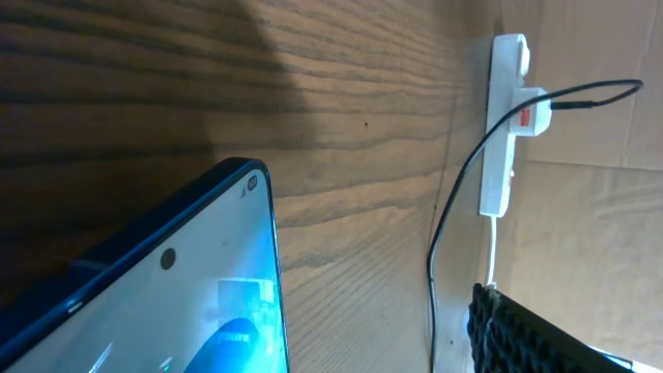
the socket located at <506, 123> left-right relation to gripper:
right
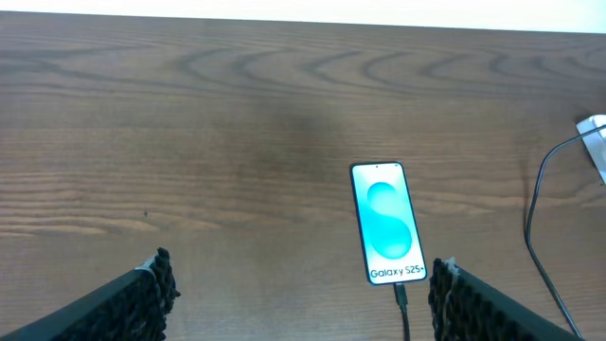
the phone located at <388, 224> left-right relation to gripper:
right
